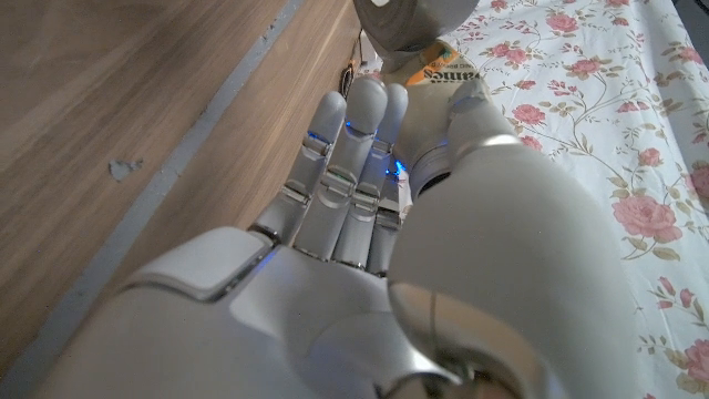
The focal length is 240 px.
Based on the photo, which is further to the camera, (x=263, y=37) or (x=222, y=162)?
(x=263, y=37)

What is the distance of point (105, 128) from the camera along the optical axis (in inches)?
6.97

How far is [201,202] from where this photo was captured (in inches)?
10.53

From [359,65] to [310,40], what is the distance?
301 mm

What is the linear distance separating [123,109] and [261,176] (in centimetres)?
19.3

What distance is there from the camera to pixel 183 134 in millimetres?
237

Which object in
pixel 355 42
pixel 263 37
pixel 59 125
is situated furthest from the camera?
pixel 355 42

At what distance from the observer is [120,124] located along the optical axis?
18.6 cm

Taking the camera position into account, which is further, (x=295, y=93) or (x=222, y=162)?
(x=295, y=93)

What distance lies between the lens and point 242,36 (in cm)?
29.8

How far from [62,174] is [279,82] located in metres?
0.292

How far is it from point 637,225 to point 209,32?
0.650m

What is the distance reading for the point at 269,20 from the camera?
1.134 ft

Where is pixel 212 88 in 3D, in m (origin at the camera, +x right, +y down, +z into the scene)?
(-0.149, -0.117, 0.264)

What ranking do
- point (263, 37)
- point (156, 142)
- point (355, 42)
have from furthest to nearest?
1. point (355, 42)
2. point (263, 37)
3. point (156, 142)

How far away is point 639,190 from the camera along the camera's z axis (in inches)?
16.41

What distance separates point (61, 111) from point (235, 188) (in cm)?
17.1

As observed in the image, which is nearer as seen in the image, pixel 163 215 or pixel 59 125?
pixel 59 125

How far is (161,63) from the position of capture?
0.209 metres

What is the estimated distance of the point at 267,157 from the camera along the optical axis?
1.248 ft

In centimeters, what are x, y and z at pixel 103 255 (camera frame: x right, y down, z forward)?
(-18.7, 3.5, 18.6)

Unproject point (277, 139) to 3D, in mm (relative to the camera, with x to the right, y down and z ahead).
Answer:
(-119, -101, 400)

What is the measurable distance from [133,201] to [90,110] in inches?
2.60
